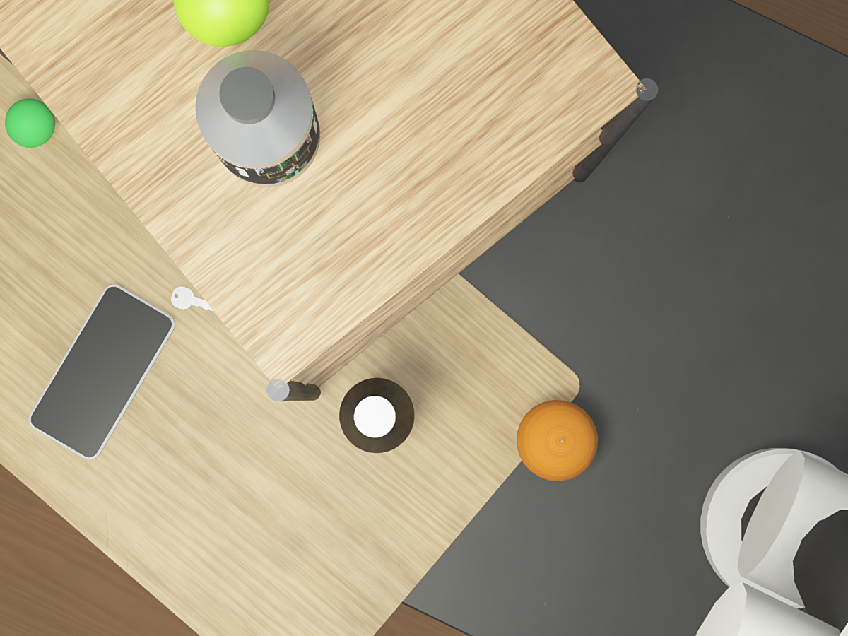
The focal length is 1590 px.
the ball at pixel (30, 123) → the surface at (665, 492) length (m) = 0.64
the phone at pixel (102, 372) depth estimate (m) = 1.39
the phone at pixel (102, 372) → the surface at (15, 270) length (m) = 0.12
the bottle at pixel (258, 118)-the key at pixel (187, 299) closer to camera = bottle
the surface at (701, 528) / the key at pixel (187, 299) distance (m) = 0.49
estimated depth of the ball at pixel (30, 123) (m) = 1.37
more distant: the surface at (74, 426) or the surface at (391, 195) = surface at (74, 426)
